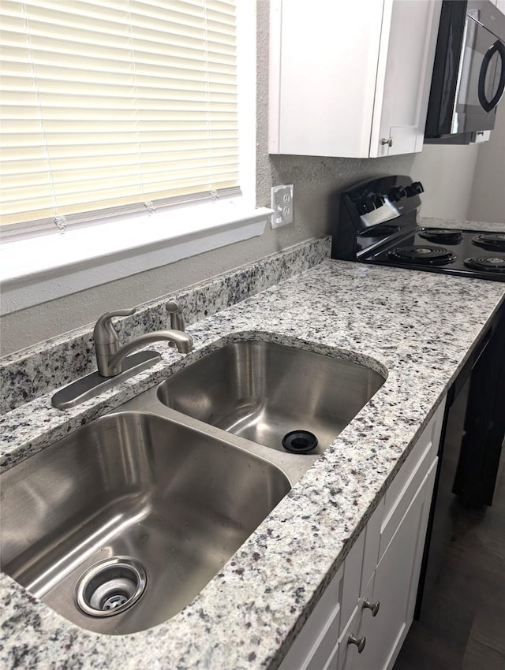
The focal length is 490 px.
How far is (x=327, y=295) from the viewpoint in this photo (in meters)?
1.49

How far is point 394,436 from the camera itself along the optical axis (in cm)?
83

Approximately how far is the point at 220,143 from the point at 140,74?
33cm

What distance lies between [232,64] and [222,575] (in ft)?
4.14

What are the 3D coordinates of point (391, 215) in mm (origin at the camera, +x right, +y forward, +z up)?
(588, 2051, 505)

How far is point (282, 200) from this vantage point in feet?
5.08

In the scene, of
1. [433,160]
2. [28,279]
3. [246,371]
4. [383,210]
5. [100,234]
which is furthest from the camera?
[433,160]

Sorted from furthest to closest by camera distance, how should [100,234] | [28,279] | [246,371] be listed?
[246,371]
[100,234]
[28,279]

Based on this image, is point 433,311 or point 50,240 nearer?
point 50,240

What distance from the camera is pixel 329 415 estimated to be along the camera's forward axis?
1250 millimetres

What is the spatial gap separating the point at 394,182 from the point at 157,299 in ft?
4.46

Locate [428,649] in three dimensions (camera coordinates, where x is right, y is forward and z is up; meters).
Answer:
(0.52, 1.44, -0.93)

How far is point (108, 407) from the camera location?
3.16 ft

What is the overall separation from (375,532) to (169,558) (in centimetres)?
38

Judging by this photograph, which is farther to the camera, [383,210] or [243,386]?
[383,210]

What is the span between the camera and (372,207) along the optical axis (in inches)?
74.7

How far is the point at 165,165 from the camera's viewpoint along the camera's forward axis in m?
1.20

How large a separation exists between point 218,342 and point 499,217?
3696 mm

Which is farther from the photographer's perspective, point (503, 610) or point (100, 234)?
point (503, 610)

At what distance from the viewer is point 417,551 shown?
126cm

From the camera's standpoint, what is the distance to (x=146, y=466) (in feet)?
3.32

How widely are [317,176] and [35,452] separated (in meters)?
1.30

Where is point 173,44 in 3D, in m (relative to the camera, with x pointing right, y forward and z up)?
(-0.18, 1.12, 0.67)
